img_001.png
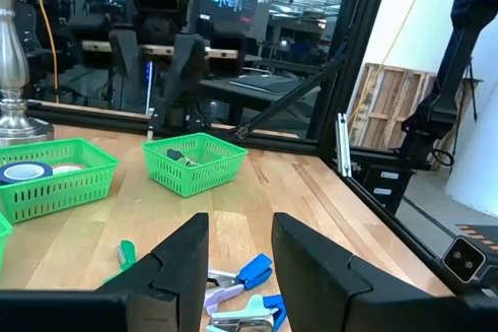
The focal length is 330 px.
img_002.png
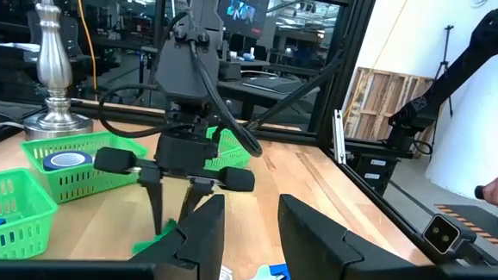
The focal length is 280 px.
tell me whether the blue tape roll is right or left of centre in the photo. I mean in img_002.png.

Left.

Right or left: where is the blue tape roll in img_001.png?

Left.

